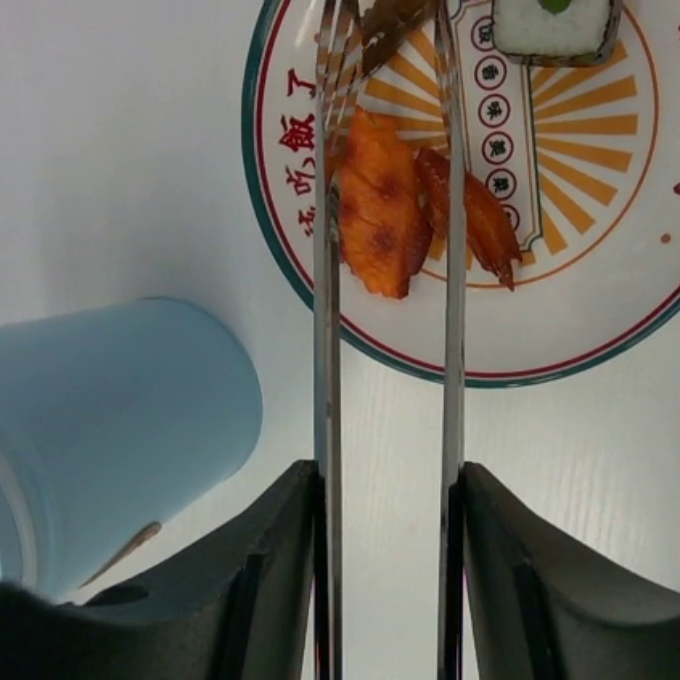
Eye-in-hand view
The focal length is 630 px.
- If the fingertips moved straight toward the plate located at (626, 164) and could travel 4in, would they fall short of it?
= Yep.
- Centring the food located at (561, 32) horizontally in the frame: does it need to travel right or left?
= left
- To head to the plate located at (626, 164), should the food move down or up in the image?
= down
